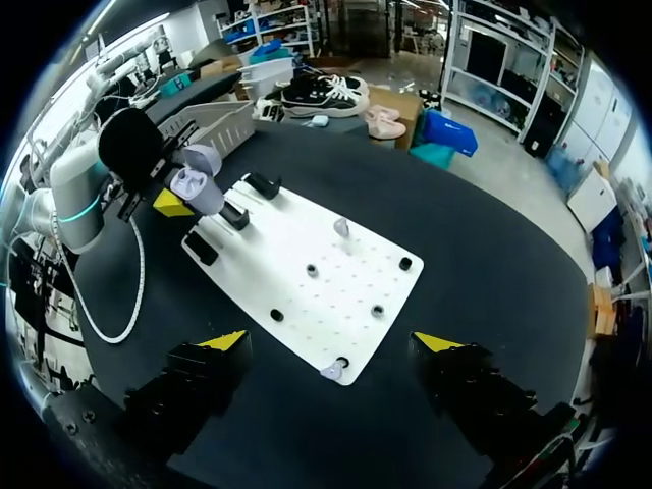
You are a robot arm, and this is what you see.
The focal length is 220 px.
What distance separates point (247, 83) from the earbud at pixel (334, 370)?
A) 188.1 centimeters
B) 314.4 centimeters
A
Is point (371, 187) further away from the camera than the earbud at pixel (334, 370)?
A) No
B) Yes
B
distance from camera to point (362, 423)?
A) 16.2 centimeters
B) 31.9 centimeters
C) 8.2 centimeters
A
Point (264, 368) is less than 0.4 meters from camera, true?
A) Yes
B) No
A
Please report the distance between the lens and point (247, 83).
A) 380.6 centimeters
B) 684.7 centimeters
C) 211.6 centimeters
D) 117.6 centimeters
D
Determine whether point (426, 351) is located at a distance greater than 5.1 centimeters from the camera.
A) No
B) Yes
B
